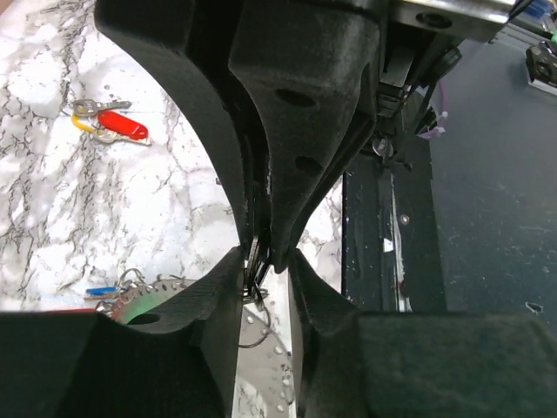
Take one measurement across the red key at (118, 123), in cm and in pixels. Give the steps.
True span ≈ 4.9 cm
Edges: (97, 114), (146, 135)
Apparent span = √((146 - 97)² + (135 - 114)²) = 53 px
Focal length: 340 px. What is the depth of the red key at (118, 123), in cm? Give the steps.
Depth = focal length · true span / apparent span = 340 · 4.9 / 53 = 31.4 cm
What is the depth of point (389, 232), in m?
0.393
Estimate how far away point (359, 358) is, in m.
0.031
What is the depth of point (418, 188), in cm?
43.2
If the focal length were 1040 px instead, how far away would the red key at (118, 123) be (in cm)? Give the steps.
Depth = focal length · true span / apparent span = 1040 · 4.9 / 53 = 96.2 cm
